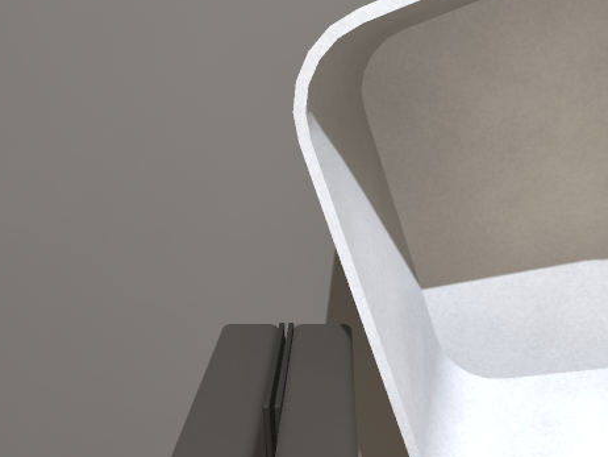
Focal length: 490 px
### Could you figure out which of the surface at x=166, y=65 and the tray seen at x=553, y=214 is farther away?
surface at x=166, y=65

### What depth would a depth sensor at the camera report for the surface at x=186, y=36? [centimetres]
12.4

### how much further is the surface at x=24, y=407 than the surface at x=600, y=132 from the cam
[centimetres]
10.2

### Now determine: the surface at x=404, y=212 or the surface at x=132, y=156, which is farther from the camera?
surface at x=132, y=156

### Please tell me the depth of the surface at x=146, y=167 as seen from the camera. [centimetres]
14.2

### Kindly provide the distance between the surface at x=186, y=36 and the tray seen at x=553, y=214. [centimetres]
9.8

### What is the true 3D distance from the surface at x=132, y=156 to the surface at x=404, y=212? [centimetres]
7.9

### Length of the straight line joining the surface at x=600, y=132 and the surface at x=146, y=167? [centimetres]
11.5

